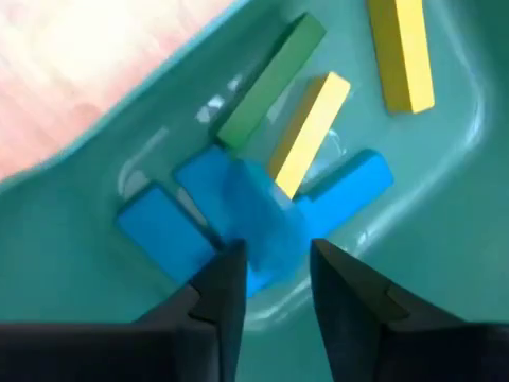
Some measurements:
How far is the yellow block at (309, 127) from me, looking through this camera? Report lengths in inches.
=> roughly 7.3 inches
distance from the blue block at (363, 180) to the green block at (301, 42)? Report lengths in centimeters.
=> roughly 8.9 centimeters
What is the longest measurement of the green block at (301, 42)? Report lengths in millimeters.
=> roughly 75 millimeters
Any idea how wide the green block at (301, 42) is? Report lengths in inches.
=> roughly 0.5 inches
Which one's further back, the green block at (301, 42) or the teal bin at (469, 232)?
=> the teal bin
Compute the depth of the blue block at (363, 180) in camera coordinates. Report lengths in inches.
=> roughly 8.2 inches
